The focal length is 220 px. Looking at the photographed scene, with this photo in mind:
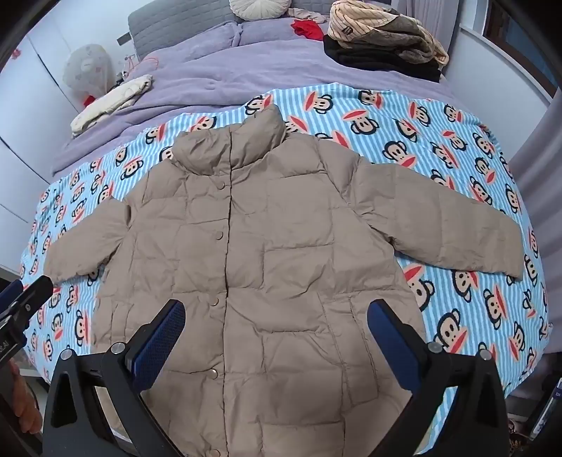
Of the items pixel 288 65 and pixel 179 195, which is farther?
pixel 288 65

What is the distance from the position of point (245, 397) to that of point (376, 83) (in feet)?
2.586

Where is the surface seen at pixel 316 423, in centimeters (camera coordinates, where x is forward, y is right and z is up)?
(18.7, 5.0, -22.1)

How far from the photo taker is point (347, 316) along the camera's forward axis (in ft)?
0.848

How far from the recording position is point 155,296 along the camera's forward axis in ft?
0.974

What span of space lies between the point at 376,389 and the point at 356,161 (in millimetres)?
352

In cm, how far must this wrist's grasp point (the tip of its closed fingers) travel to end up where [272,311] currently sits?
14.7

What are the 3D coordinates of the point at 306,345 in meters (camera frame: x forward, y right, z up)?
(0.244, 0.039, -0.130)

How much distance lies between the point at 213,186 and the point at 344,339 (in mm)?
329

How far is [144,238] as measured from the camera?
348 millimetres

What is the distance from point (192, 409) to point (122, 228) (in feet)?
1.146

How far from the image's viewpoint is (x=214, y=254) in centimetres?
31.9

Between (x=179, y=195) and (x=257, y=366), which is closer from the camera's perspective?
(x=257, y=366)

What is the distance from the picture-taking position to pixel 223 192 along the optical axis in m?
0.372

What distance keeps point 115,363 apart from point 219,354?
0.734ft

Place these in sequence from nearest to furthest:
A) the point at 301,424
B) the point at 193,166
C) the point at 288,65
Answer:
the point at 301,424 < the point at 193,166 < the point at 288,65

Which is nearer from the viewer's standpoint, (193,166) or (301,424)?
(301,424)

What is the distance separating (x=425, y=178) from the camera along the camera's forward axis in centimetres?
31.9

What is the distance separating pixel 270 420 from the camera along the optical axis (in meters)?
0.197

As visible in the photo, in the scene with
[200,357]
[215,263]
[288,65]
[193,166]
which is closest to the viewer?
[200,357]

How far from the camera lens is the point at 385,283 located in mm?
267

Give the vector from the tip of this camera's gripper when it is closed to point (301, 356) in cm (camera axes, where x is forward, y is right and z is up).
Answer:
(10.9, 3.2, -10.7)

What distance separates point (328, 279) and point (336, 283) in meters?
0.012

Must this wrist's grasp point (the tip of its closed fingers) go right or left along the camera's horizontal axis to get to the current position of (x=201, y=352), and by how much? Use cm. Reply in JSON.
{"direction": "left", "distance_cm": 10.0}

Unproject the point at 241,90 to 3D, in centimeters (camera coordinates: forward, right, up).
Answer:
(49.7, -9.6, 42.2)

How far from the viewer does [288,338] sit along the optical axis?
0.827ft

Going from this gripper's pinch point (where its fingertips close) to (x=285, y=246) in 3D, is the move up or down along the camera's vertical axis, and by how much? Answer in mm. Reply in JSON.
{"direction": "up", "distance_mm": 28}
